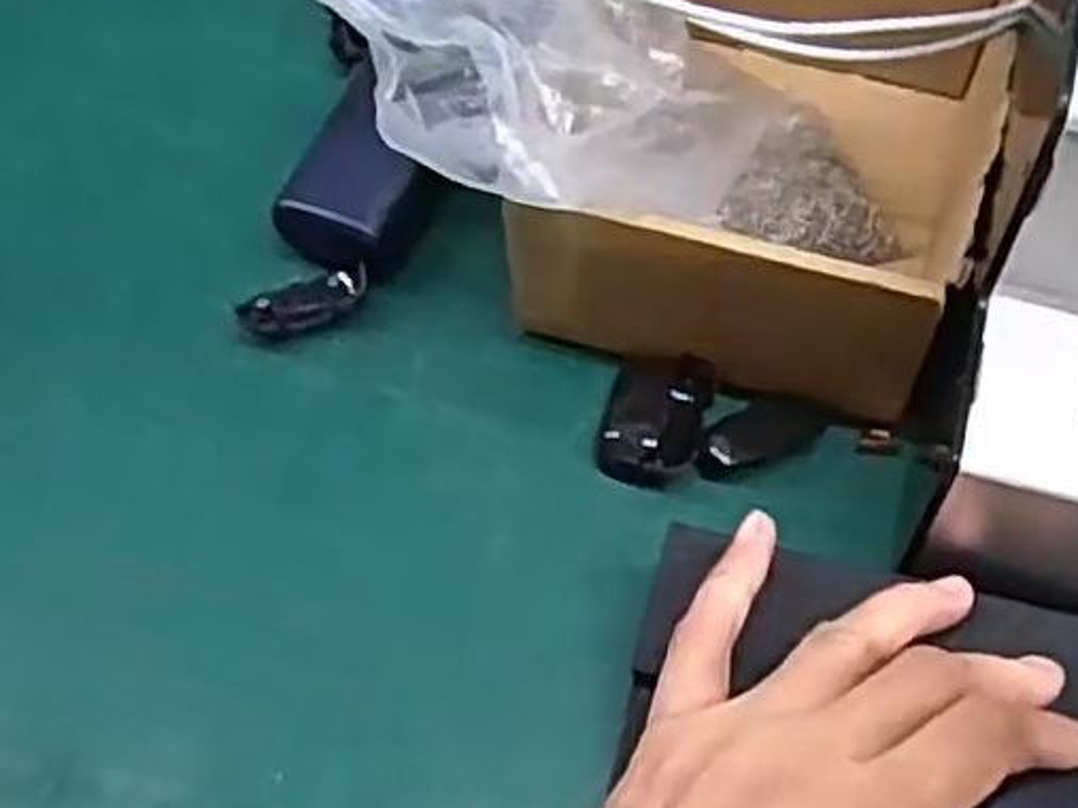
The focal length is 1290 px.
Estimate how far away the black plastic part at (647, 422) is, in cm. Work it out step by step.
Opposite edges: (654, 358), (654, 487)
True size ~ 4.1 cm
Size in pixels = 487 - 358 = 129 px
Distance = focal length * true size / size in pixels = 1290 * 4.1 / 129 = 41.0 cm
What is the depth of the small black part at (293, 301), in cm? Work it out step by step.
Opposite edges: (237, 322), (368, 284)
True size ~ 4.6 cm
Size in pixels = sqrt((368 - 237)**2 + (322 - 284)**2) = 136 px
Distance = focal length * true size / size in pixels = 1290 * 4.6 / 136 = 43.6 cm
